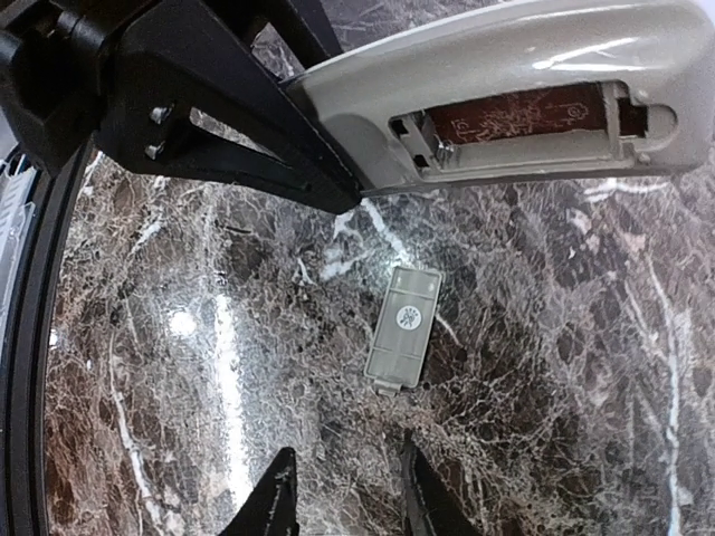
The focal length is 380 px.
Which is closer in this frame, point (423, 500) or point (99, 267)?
point (423, 500)

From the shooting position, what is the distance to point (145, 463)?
0.155 metres

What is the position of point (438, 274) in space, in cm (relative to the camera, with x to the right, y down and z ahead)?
(4.3, 0.2, 17.8)

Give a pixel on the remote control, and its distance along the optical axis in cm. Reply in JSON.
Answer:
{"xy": [525, 67], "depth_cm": 6.3}

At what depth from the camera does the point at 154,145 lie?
0.099 metres

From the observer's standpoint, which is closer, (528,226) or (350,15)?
(528,226)

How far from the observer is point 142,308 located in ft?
0.638

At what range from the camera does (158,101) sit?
0.246 feet

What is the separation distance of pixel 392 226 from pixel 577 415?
12.9 centimetres

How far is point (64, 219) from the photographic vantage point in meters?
0.240

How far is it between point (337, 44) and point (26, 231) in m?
0.302

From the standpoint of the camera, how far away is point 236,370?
172 millimetres

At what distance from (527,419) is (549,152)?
117 mm

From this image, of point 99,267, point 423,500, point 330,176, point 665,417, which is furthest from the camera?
point 99,267

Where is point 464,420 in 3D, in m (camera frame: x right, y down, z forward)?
(0.049, 0.064, 0.148)

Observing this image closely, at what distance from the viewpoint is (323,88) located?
0.092 meters

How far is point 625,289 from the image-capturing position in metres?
0.160

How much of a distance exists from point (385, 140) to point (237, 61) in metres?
0.042

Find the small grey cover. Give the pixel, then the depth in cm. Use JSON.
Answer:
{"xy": [404, 326], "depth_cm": 16.8}
